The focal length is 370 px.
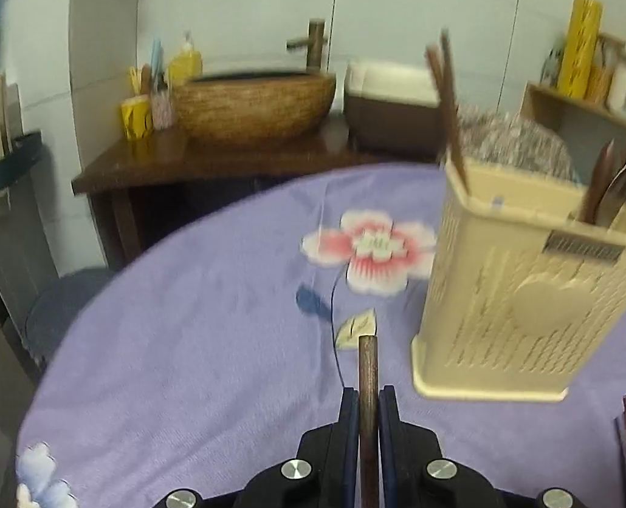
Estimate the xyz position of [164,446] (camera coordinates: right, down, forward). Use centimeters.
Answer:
(-10.4, 12.3, 21.1)

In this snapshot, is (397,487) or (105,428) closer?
(397,487)

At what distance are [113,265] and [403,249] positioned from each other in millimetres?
757

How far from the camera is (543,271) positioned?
17.6 centimetres

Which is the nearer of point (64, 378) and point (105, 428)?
point (105, 428)

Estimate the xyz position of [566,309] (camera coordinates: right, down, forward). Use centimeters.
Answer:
(15.2, 3.0, 18.6)

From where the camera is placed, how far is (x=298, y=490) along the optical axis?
0.229 feet

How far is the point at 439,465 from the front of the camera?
0.07 meters

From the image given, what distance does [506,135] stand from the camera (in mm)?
706

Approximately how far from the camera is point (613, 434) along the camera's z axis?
0.650 feet

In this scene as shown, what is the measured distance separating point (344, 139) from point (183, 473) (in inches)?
29.27

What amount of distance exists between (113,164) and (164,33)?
0.50 m

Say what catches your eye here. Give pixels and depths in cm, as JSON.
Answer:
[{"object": "brown chopstick", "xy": [369, 478], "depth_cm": 10.6}, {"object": "cream utensil holder", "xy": [526, 302], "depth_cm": 18.8}]

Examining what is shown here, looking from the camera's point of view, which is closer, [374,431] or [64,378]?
[374,431]

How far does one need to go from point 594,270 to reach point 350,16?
1.07 m

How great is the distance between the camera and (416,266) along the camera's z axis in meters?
0.39

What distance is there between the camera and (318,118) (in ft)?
2.64

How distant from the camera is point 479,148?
0.74m
